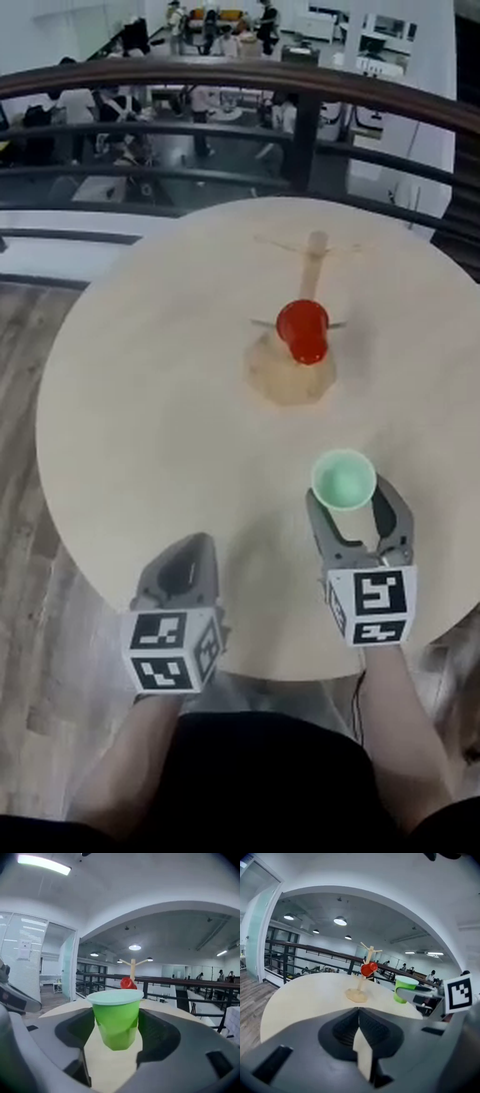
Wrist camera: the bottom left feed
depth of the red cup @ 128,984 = 253 millimeters.
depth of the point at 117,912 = 1227 millimeters.
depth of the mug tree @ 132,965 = 341 millimeters.
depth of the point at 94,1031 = 262 millimeters.
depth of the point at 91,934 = 1832 millimeters.
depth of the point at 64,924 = 1488 millimeters.
